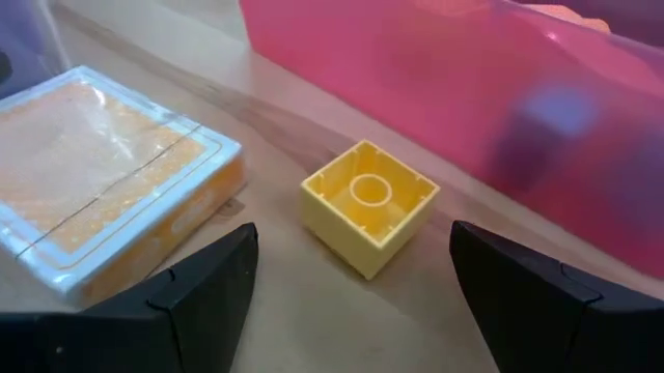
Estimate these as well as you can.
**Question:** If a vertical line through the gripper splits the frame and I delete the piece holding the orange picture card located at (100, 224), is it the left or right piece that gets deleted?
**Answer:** left

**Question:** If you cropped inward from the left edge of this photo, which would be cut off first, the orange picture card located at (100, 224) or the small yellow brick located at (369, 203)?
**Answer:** the orange picture card

